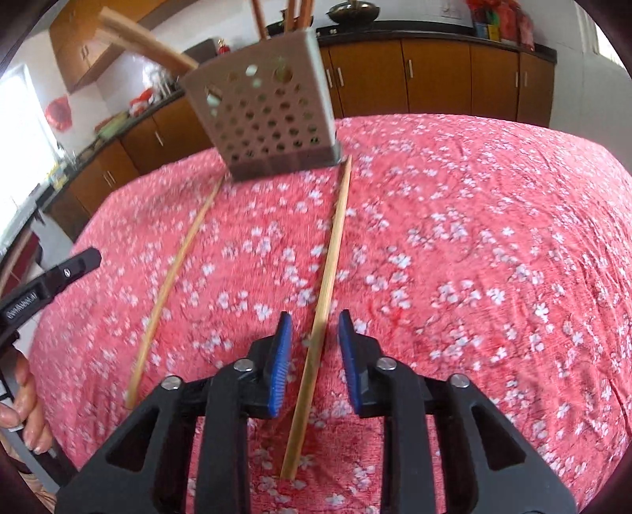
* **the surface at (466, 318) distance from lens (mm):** 116
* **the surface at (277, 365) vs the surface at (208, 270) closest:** surface at (277, 365)
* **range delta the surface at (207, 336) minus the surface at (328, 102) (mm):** -54
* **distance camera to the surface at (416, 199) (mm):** 184
